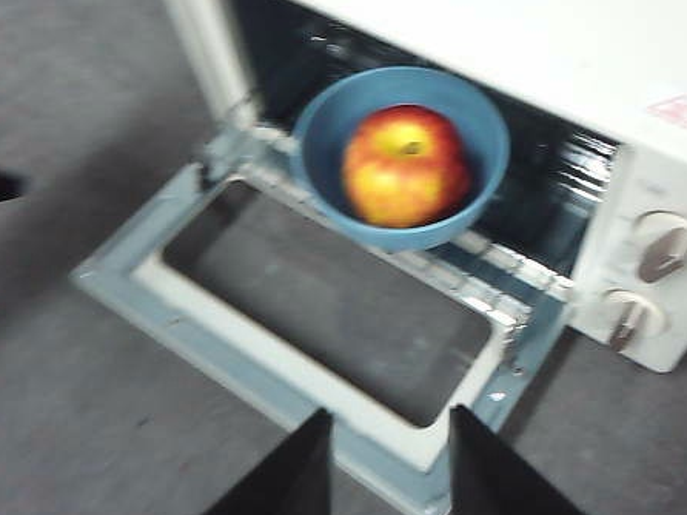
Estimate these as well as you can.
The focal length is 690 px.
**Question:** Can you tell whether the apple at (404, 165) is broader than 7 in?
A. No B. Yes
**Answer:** A

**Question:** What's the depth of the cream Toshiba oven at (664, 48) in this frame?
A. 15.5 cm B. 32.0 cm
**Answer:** B

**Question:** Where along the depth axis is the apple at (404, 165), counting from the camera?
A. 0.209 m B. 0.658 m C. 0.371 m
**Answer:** C

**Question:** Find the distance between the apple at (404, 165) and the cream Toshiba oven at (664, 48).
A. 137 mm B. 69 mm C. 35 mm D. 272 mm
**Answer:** A

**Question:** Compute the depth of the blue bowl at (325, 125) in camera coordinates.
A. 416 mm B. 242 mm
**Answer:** A

